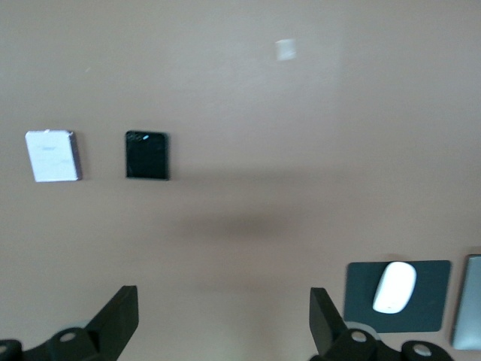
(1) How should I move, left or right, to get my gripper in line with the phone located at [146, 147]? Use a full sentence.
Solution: To center on the phone located at [146, 147], the arm must translate left.
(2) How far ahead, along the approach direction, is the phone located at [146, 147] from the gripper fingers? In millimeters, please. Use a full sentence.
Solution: Moving straight along its axis, the tool tip reaches the level of the phone located at [146, 147] after 341 millimeters.
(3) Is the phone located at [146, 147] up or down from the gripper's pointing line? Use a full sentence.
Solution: For pointing at the phone located at [146, 147], the required vertical shift in the gripper's own frame is up.
